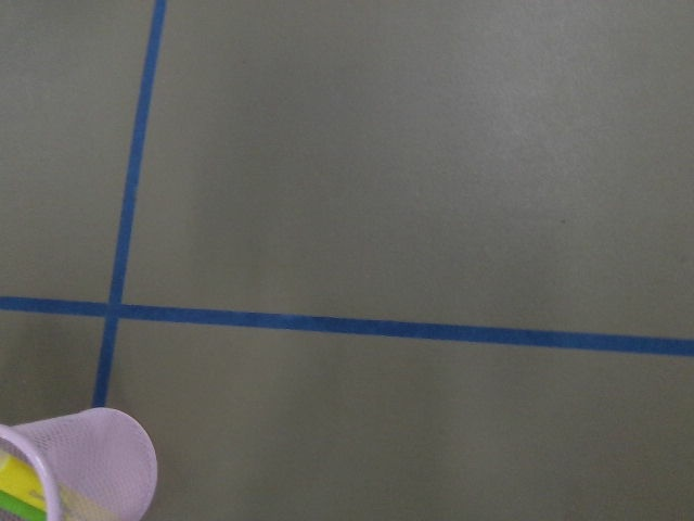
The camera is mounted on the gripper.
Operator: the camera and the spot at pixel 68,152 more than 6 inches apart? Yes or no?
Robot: Yes.
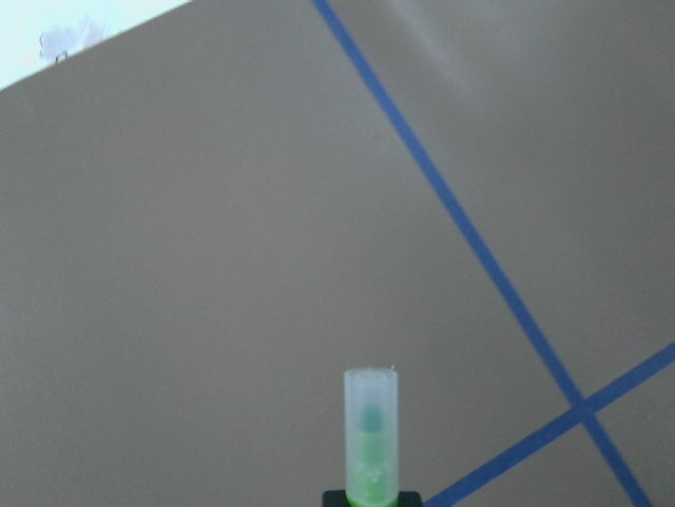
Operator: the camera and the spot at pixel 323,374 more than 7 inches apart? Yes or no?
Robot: Yes.
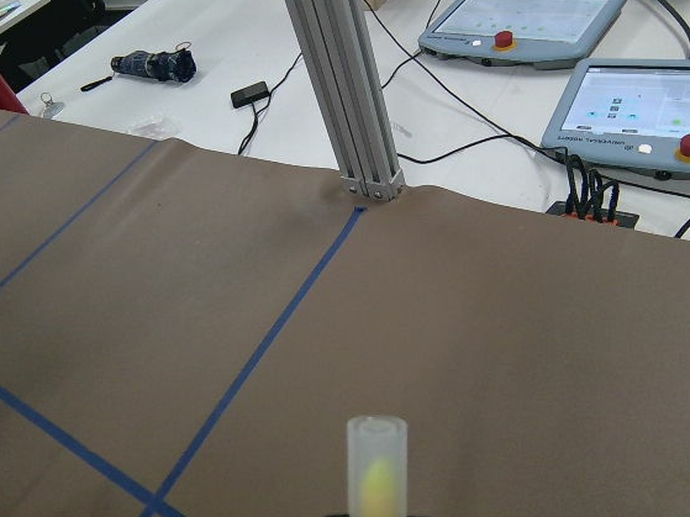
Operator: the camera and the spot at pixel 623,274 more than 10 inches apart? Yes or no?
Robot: Yes.
